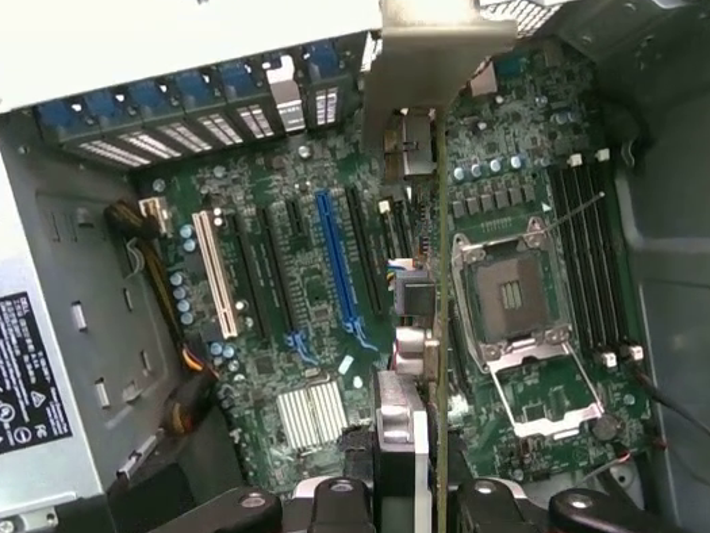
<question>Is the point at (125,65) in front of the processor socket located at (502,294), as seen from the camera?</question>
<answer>yes</answer>
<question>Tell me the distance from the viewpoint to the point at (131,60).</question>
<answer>21.6 centimetres</answer>
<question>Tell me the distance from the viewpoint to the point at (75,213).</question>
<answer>27.2 centimetres</answer>
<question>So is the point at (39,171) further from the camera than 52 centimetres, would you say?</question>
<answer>no</answer>
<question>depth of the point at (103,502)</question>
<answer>22.8 centimetres</answer>
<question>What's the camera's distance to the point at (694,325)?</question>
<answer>32.7 centimetres</answer>
